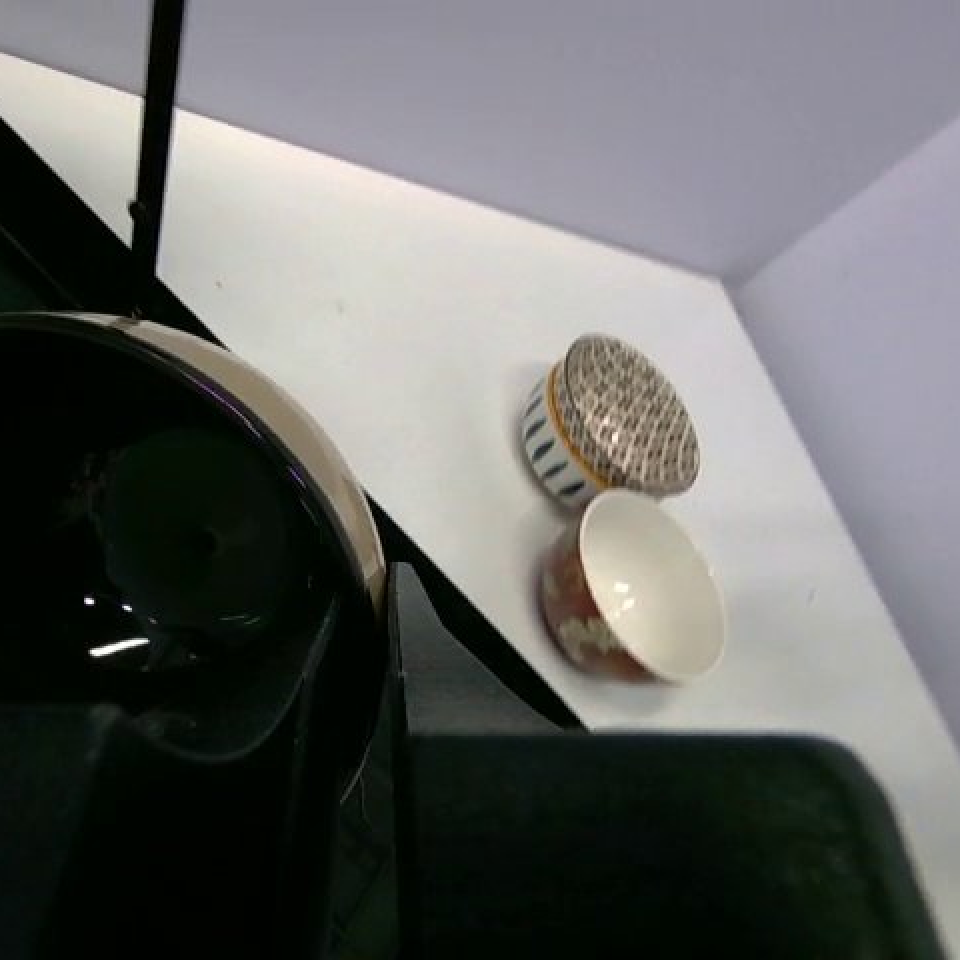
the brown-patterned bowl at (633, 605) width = 11.3 cm.
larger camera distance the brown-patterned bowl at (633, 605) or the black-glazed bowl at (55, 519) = The brown-patterned bowl.
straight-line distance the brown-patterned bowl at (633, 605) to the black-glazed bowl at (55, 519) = 39.5 cm.
